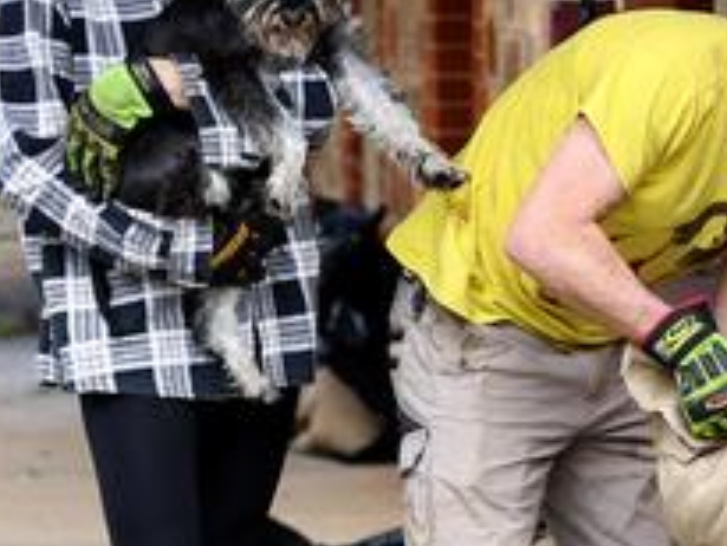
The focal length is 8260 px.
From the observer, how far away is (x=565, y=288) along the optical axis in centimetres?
1249

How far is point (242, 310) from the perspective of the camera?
525 inches

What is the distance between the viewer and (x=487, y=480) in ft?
43.3

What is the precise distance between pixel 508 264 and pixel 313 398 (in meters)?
15.0

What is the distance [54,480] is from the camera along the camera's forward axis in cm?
2643

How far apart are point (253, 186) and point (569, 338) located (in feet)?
1.98

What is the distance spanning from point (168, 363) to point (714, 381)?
1141 millimetres

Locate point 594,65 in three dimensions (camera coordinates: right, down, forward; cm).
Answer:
(36, -32, 1293)

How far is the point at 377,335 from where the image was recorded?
2753cm

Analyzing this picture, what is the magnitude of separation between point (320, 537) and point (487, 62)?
5.33 metres

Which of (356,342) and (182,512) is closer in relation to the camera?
(182,512)

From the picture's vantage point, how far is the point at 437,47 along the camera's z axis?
98.3 feet

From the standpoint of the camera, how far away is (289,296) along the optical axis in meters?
13.6

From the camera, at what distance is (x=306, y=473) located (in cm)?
2693

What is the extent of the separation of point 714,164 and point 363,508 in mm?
12315

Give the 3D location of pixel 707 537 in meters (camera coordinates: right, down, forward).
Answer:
(0.53, 0.41, 12.83)

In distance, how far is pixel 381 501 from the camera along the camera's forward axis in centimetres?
2541

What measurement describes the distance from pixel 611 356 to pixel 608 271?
794 millimetres

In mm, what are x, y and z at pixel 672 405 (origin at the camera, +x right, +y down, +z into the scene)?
(474, 204, 12680)
